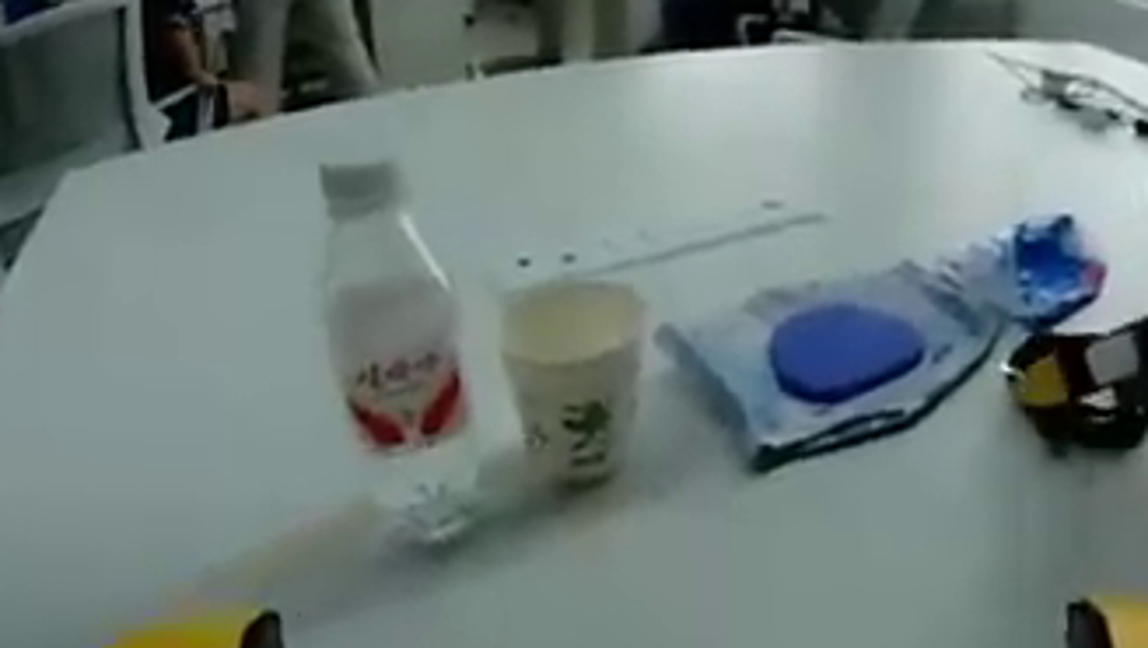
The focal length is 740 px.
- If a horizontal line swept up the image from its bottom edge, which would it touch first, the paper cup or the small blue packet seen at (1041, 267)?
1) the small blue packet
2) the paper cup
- 2
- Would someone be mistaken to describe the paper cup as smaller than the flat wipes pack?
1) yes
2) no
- 2
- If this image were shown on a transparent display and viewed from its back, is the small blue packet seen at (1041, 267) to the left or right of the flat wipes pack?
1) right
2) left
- 2
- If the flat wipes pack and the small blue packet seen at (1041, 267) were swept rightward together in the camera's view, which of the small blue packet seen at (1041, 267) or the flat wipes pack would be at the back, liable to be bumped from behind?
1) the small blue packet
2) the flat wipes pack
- 2
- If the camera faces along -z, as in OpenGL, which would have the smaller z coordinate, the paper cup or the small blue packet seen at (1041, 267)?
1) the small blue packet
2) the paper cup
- 1
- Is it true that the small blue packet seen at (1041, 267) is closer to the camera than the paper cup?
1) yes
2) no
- 2
